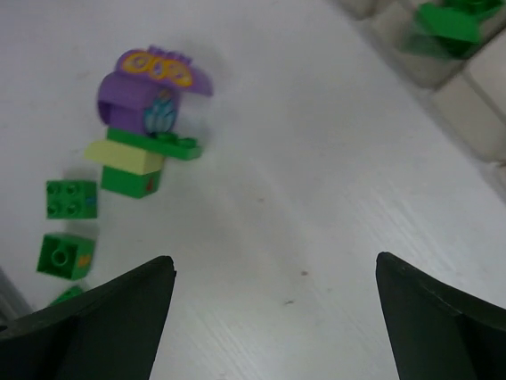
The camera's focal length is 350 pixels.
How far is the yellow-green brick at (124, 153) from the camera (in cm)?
25.2
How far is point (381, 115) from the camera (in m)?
0.286
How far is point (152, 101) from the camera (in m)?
0.242
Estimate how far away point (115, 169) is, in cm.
26.0
